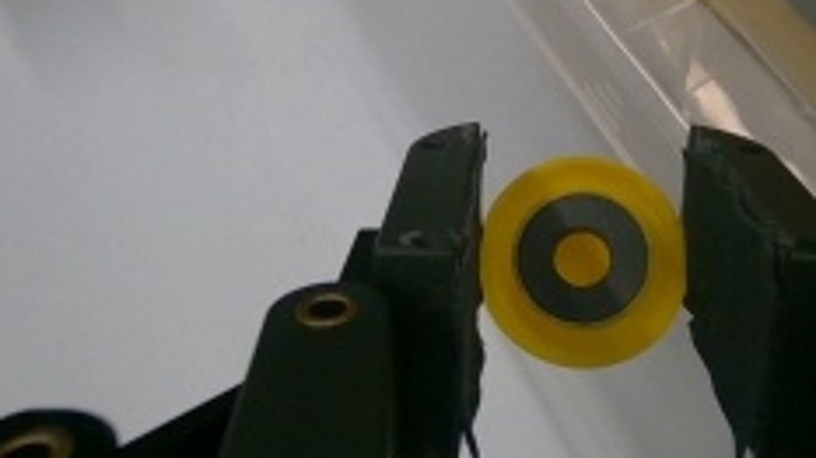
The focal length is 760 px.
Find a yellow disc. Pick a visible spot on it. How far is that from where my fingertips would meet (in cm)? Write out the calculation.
Where the fingertips would meet: at (567, 173), depth ≈ 11.2 cm
Yellow disc: at (583, 232), depth ≈ 9.1 cm
Ahead = object depth − fingertip depth = 9.1 − 11.2 = -2.1 cm
Right of the fingertips ≈ 0.0 cm
Down from the fingertips ≈ 0.6 cm
Distance = √(ahead² + right² + down²) = √((-2.1)² + 0.0² + 0.6²) = 2.2 cm
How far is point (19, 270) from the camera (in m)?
0.261
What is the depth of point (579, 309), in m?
0.089
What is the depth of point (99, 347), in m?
0.247
